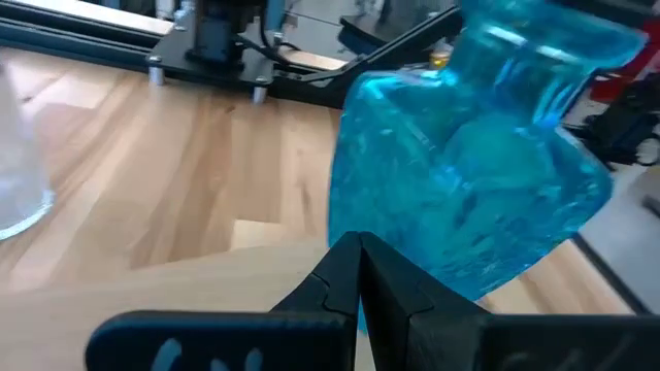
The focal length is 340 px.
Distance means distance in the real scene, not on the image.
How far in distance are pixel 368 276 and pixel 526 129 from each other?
0.202 ft

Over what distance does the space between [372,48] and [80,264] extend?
6.677ft

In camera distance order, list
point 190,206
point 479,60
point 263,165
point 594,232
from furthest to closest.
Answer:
point 594,232 > point 263,165 > point 190,206 > point 479,60

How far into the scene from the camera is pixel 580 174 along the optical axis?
0.319 ft

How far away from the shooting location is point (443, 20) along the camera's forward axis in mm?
354

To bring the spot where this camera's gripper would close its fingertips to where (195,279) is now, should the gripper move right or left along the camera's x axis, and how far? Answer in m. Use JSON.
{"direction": "left", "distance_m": 0.068}

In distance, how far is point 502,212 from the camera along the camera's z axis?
100mm

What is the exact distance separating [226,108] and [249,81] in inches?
1.58

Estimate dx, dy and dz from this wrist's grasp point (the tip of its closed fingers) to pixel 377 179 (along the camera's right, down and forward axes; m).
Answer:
(0.005, -0.022, 0.001)

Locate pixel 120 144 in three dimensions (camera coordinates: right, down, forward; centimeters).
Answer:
(-16.8, -3.4, 26.2)

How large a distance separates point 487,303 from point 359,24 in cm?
213.9

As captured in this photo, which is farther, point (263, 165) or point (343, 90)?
point (343, 90)

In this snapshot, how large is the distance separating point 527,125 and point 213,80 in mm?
341

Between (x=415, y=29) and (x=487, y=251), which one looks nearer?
(x=487, y=251)

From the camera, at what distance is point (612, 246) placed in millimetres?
1920

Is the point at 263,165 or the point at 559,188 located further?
the point at 263,165

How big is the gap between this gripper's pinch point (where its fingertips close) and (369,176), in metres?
0.023

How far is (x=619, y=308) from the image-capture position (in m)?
0.265

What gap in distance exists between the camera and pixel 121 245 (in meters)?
0.196

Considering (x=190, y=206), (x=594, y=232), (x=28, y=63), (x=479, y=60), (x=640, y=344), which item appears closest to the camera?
(x=640, y=344)

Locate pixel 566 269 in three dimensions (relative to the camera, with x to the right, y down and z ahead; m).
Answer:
(0.203, 0.070, 0.286)

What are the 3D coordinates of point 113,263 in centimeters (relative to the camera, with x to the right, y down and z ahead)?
(-12.3, 4.2, 18.6)

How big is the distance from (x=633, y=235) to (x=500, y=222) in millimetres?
2724

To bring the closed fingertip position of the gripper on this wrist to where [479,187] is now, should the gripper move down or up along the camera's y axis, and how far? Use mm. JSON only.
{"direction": "up", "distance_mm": 19}

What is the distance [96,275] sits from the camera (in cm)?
17.9

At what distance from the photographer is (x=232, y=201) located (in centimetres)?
24.7

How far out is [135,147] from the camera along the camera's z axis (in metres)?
0.264
